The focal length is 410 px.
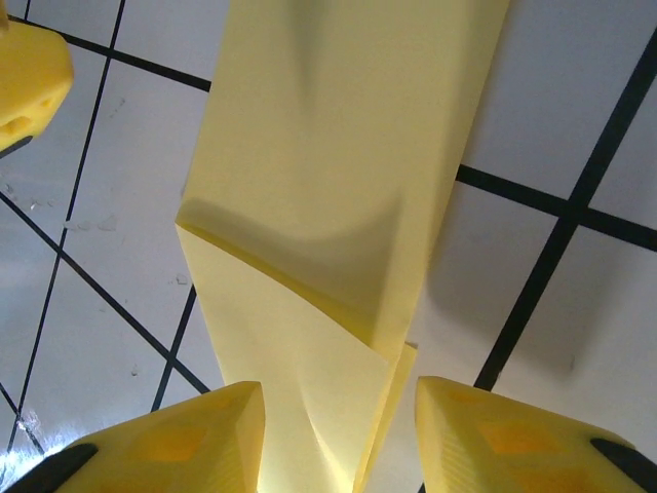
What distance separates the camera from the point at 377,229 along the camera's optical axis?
0.361 ft

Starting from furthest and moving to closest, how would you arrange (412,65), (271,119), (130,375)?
(130,375), (271,119), (412,65)

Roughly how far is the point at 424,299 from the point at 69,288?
0.181 meters

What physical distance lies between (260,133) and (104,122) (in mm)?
99

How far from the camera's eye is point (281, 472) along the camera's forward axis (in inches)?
4.83

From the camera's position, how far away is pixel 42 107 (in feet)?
0.424

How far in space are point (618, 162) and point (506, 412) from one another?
0.055 meters

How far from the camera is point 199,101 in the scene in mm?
151

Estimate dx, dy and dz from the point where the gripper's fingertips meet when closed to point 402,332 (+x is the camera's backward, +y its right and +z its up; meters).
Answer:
(-0.011, 0.017, 0.014)

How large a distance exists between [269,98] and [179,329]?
91mm

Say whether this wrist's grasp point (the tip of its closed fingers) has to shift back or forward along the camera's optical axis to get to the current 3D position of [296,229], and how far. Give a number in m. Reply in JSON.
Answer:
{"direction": "forward", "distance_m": 0.031}

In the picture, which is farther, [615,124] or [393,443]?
[393,443]

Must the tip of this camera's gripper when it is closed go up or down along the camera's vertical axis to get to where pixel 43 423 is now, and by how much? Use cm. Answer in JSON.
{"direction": "down", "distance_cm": 5.6}

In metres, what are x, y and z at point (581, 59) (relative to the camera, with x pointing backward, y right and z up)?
(-0.086, 0.054, 0.041)

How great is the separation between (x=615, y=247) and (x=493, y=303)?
0.027 m

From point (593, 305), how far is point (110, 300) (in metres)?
0.180

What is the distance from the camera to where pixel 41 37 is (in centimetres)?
12.4

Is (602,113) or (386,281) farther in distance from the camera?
(386,281)

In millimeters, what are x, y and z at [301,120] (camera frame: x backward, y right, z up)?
(-125, -8, 40)

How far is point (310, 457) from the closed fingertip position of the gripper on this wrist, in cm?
3.6

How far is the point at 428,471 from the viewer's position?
83mm

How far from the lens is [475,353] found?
0.096m

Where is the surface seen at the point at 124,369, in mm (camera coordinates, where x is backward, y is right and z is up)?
(-172, -87, -51)

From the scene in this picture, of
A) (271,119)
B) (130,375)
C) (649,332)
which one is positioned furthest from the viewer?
(130,375)

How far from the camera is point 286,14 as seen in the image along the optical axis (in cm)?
12.9

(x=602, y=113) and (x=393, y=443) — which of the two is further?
(x=393, y=443)

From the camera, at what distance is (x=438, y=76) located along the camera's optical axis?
102mm
